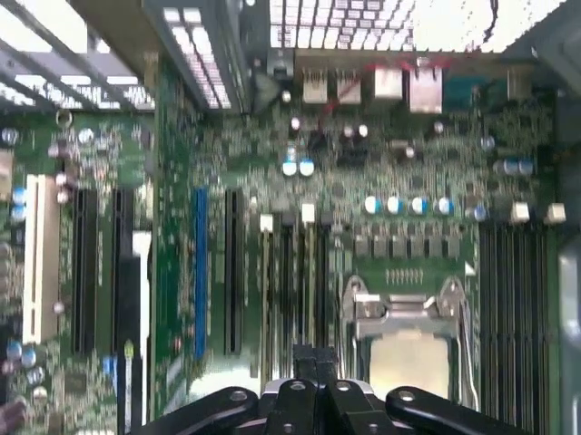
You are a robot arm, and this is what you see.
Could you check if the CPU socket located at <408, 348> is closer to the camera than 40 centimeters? Yep.
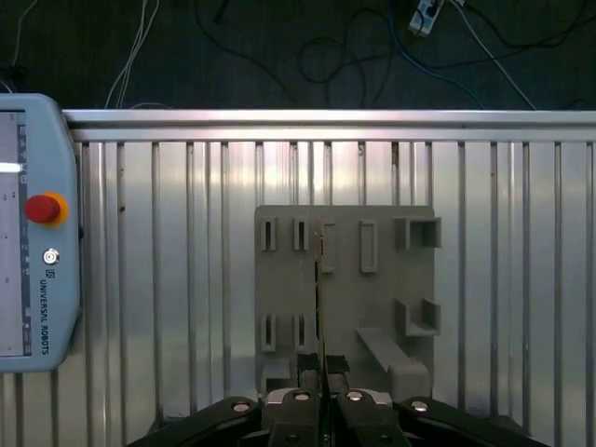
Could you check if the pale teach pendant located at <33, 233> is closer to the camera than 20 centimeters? Nope.
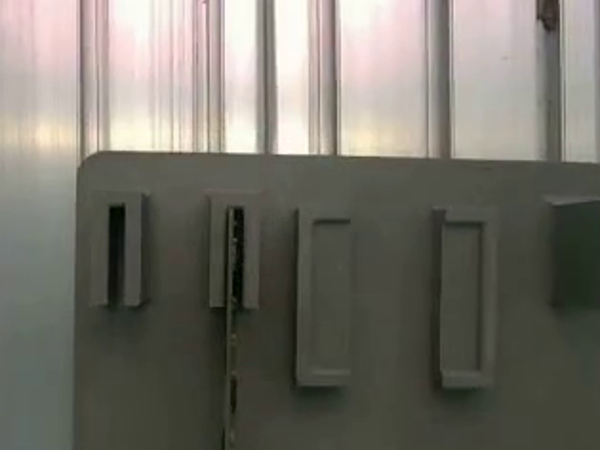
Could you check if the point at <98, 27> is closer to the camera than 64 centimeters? Yep.
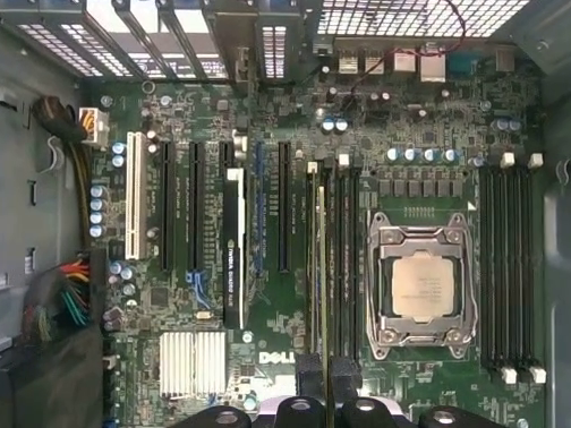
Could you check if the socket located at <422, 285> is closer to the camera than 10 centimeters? Nope.
